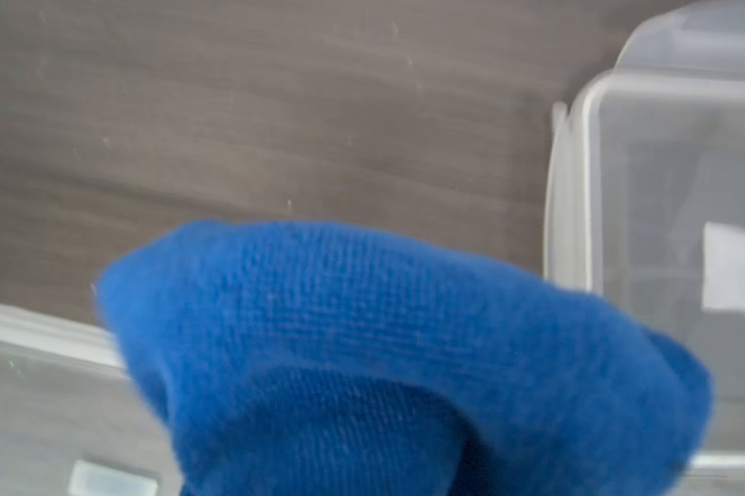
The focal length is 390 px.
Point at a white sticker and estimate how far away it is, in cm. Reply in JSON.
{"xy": [733, 274], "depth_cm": 18.6}
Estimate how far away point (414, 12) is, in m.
0.194
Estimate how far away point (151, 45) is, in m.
0.186
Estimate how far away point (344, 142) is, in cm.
18.6
